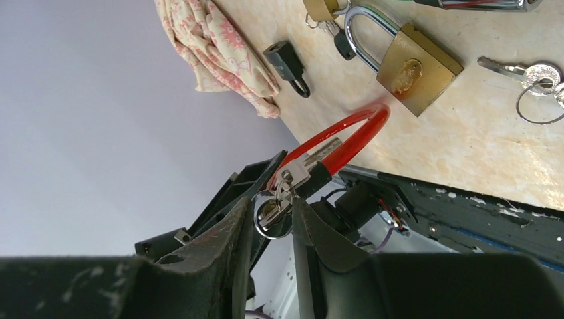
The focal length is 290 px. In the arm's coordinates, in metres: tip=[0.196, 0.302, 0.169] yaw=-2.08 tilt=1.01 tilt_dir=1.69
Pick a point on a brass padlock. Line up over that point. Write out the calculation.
Brass padlock: at (418, 70)
Where the gripper would land: (484, 40)
Offset right in the picture ~ -0.014 m
Offset up in the picture ~ -0.037 m
Picture right, in the arm's axes = (cos(yaw), sin(yaw)) = (cos(-2.08), sin(-2.08)) = (-0.487, -0.873)
Picture up, in the arm's axes = (-sin(yaw), cos(yaw)) = (0.873, -0.487)
Move = offset right * picture right + offset up * picture up = -0.014 * (-0.487, -0.873) + (-0.037) * (0.873, -0.487) = (-0.025, 0.030) m
Target = tip + move = (0.196, 0.302) + (-0.025, 0.030) = (0.171, 0.332) m
Length of the move = sqrt((-0.025)**2 + 0.030**2) = 0.039 m
Lined up before moving (within 0.02 m)? 0.039 >= 0.02, so no
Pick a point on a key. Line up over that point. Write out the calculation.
Key: at (330, 26)
Where the gripper would land: (484, 40)
Offset right in the picture ~ -0.106 m
Offset up in the picture ~ -0.102 m (as if seen from straight overhead; perspective puts the point's pixel above the landing spot)
Picture right, in the arm's axes = (cos(yaw), sin(yaw)) = (cos(-2.08), sin(-2.08)) = (-0.487, -0.873)
Picture up, in the arm's axes = (-sin(yaw), cos(yaw)) = (0.873, -0.487)
Move = offset right * picture right + offset up * picture up = -0.106 * (-0.487, -0.873) + (-0.102) * (0.873, -0.487) = (-0.037, 0.142) m
Target = tip + move = (0.196, 0.302) + (-0.037, 0.142) = (0.159, 0.444) m
Length of the move = sqrt((-0.037)**2 + 0.142**2) = 0.147 m
Lined up before moving (within 0.02 m)? 0.147 >= 0.02, so no
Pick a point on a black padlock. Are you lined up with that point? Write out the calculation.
Black padlock: at (281, 56)
Where the gripper would land: (484, 40)
Offset right in the picture ~ -0.154 m
Offset up in the picture ~ -0.197 m
Picture right, in the arm's axes = (cos(yaw), sin(yaw)) = (cos(-2.08), sin(-2.08)) = (-0.487, -0.873)
Picture up, in the arm's axes = (-sin(yaw), cos(yaw)) = (0.873, -0.487)
Move = offset right * picture right + offset up * picture up = -0.154 * (-0.487, -0.873) + (-0.197) * (0.873, -0.487) = (-0.097, 0.230) m
Target = tip + move = (0.196, 0.302) + (-0.097, 0.230) = (0.099, 0.532) m
Length of the move = sqrt((-0.097)**2 + 0.230**2) = 0.250 m
Lined up (within 0.02 m)? 0.250 >= 0.02, so no
